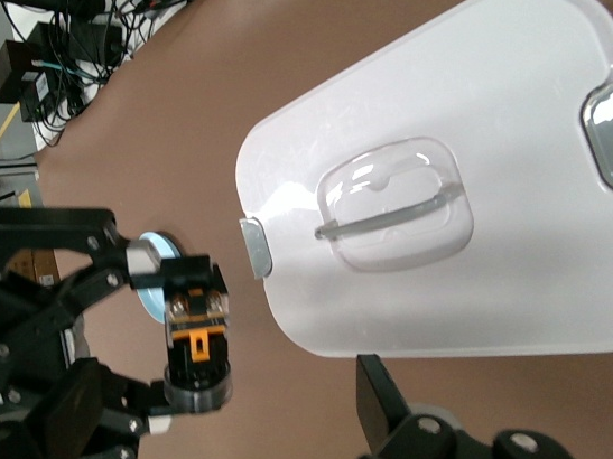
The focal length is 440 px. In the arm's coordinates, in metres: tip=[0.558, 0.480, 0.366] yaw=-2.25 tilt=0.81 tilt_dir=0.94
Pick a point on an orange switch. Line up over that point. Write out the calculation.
Orange switch: pixel (197, 335)
Going straight down, the gripper lands at: (455, 254)
Error right in the image ~ -0.042 m
Error up in the image ~ -0.008 m
Image right, in the arm's axes = (cos(yaw), sin(yaw)) = (cos(-2.25), sin(-2.25)) = (-0.628, -0.778)
Image up, in the arm's axes = (-sin(yaw), cos(yaw)) = (0.778, -0.628)
Move = error right * image right + error up * image up = -0.042 * (-0.628, -0.778) + (-0.008) * (0.778, -0.628) = (0.020, 0.038) m
Target = tip + move = (0.558, 0.480) + (0.020, 0.038) = (0.578, 0.518) m
Distance to move = sqrt(0.020**2 + 0.038**2) = 0.043 m
Already lined up (within 0.02 m)? 0.043 >= 0.02, so no
